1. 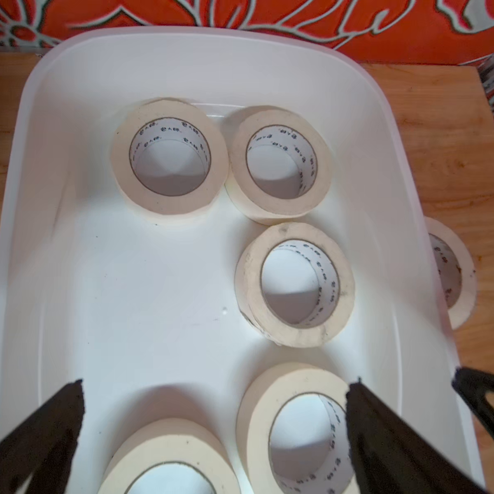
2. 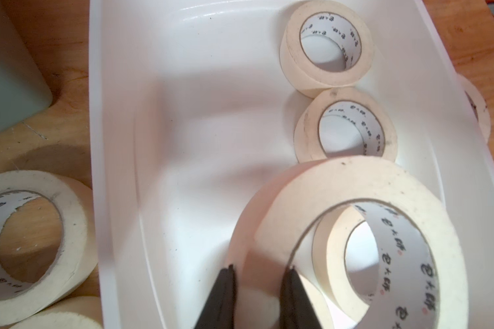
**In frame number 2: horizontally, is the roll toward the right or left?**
right

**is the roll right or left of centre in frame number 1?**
left

